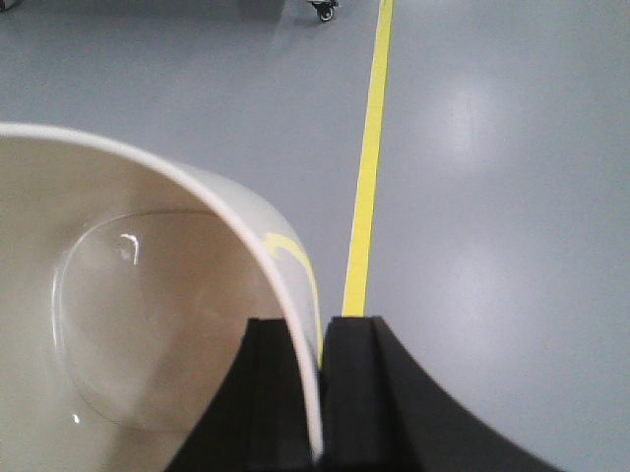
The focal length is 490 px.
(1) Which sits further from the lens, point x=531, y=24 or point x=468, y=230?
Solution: point x=531, y=24
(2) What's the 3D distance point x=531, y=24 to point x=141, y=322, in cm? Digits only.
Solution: 218.0
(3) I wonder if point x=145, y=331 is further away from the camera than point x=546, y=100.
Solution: No
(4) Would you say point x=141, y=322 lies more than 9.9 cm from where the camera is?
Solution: Yes
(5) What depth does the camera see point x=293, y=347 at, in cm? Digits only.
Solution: 10.3
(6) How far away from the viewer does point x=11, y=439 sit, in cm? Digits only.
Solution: 17.5
